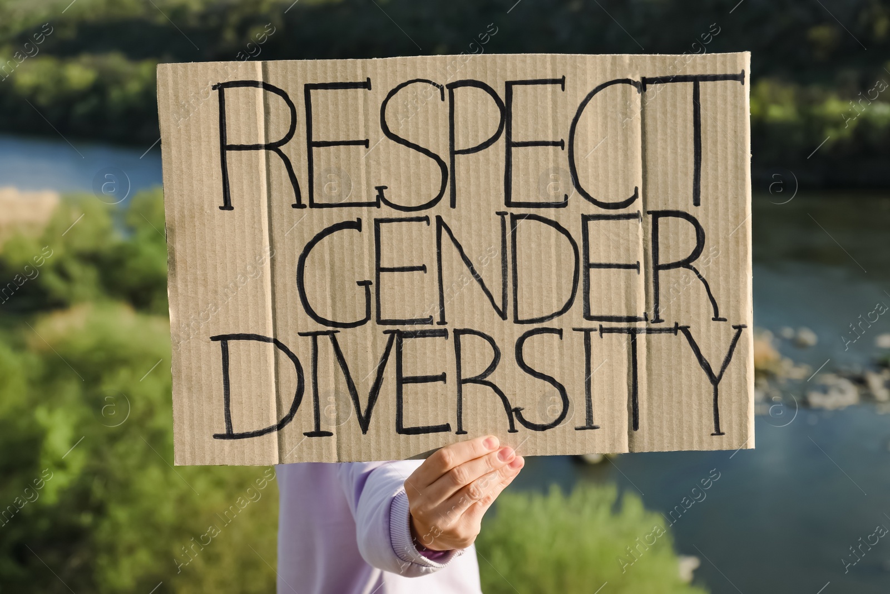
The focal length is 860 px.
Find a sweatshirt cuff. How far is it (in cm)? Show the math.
Pixel: (408, 540)
Edge pixels: (390, 506), (437, 568)
Apparent size = √((437 − 390)² + (568 − 506)²) = 78 px
Actual size ≈ 7.6 cm
Depth = focal length × actual size / apparent size = 860 × 7.6 / 78 = 83.8 cm
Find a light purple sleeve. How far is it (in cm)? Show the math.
Pixel: (386, 518)
Edge pixels: (358, 462), (416, 576)
Apparent size = √((416 − 358)² + (576 − 462)²) = 128 px
Actual size ≈ 12.8 cm
Depth = focal length × actual size / apparent size = 860 × 12.8 / 128 = 86.0 cm
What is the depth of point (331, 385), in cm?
81.4
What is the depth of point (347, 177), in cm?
80.6
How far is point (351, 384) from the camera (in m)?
0.815
